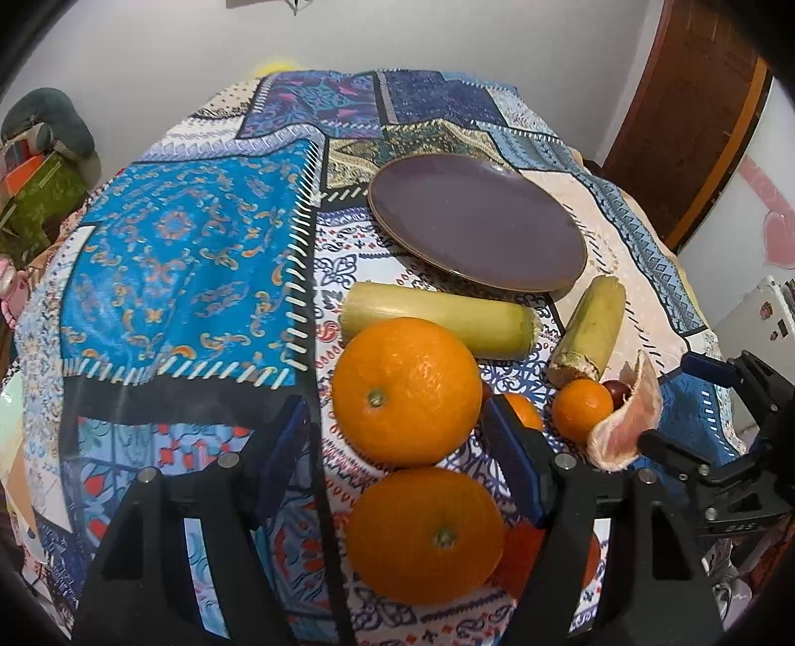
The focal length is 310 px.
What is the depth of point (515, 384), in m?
0.169
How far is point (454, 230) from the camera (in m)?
0.233
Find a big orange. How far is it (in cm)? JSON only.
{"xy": [406, 393], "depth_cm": 10.8}
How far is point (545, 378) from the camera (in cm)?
17.2
